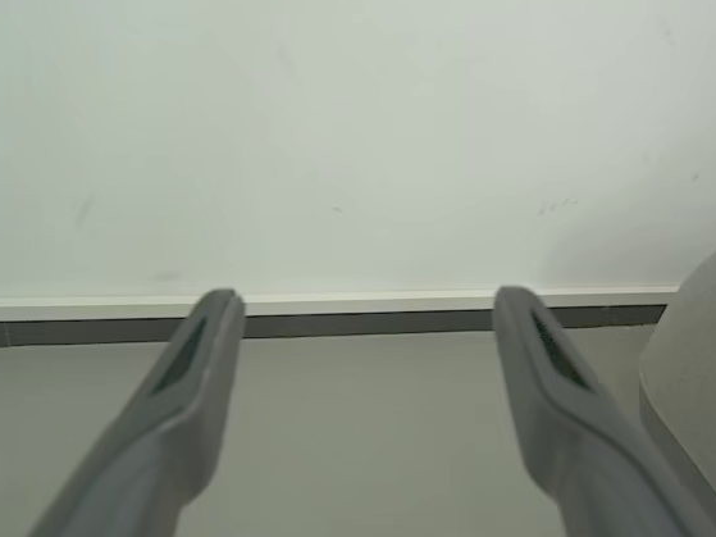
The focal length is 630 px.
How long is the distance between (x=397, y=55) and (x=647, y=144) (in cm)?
35.7

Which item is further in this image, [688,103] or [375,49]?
[688,103]

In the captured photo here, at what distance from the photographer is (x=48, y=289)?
73.9cm

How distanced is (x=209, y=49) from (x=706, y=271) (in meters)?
0.548

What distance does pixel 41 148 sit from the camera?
64.0cm

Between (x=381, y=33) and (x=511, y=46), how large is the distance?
0.487 ft

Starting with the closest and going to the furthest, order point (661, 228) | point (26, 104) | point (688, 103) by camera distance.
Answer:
1. point (26, 104)
2. point (688, 103)
3. point (661, 228)

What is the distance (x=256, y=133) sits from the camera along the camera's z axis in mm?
679

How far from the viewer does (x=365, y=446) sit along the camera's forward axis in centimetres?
72.3

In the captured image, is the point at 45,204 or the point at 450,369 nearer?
the point at 45,204

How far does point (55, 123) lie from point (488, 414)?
0.598 m

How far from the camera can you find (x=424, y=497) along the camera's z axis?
67.9 cm

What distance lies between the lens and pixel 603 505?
0.229 ft

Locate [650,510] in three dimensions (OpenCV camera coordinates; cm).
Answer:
(3.1, 2.6, 6.6)

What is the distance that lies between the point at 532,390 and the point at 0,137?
2.235 ft

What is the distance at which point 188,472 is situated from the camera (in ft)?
0.271

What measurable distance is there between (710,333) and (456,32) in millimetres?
397

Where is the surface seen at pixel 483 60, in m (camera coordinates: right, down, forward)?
(0.137, -0.227, 0.680)

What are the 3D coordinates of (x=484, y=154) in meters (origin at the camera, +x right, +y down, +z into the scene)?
(0.152, -0.137, 0.751)

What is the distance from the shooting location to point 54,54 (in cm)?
59.0

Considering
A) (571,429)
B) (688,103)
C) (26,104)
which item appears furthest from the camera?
(688,103)

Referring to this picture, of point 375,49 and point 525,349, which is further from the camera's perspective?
point 375,49

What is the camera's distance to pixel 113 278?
748mm
